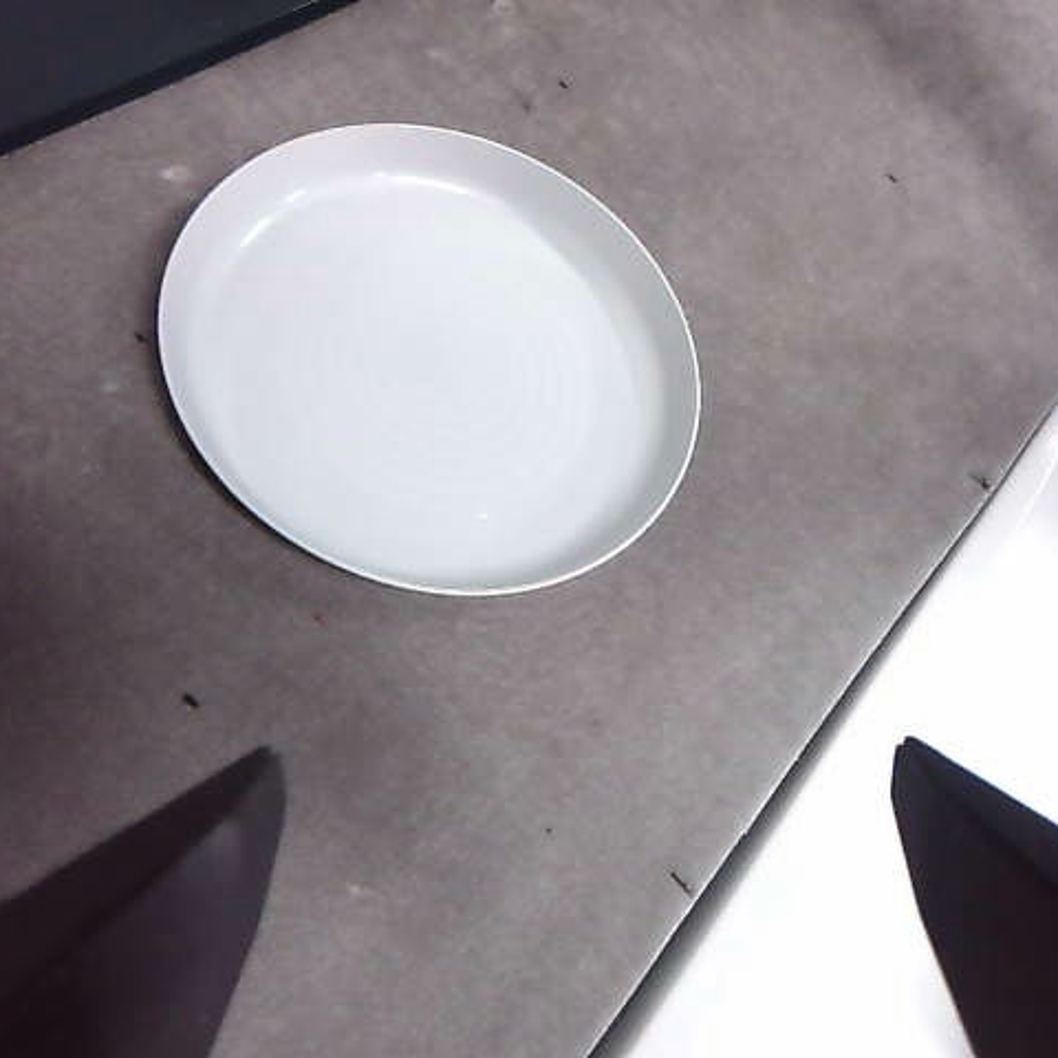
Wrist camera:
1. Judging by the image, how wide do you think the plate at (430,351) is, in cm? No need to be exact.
The breadth of the plate at (430,351) is about 19 cm.
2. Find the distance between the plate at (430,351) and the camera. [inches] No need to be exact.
From where the picture was taken, the plate at (430,351) is about 14 in away.
